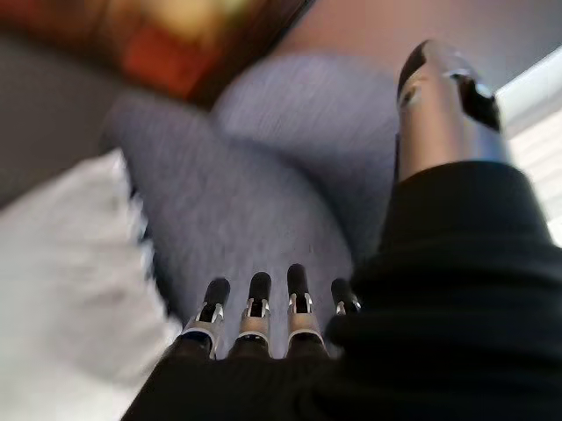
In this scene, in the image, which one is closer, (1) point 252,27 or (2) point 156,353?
(2) point 156,353

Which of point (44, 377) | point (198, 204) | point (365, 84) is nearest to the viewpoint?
point (44, 377)

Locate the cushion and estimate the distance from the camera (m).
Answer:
(71, 264), 0.329 m

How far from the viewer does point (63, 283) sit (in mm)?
320

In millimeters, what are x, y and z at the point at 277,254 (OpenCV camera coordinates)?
(-3, 75, 502)

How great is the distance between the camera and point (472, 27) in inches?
30.10

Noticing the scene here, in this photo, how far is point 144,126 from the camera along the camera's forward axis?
444 mm

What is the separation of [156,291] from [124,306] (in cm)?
4.2

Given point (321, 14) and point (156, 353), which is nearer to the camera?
point (156, 353)

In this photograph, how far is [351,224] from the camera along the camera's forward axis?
81.8 cm

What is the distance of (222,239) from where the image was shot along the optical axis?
42.5cm

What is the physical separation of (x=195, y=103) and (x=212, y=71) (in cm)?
18.0

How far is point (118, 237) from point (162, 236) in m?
0.056

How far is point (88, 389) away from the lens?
29.4 cm

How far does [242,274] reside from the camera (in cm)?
41.8

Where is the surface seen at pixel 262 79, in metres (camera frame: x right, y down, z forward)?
(-0.035, -0.281, 0.560)

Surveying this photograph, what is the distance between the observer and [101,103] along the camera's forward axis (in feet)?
2.932

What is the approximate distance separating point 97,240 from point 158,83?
980mm
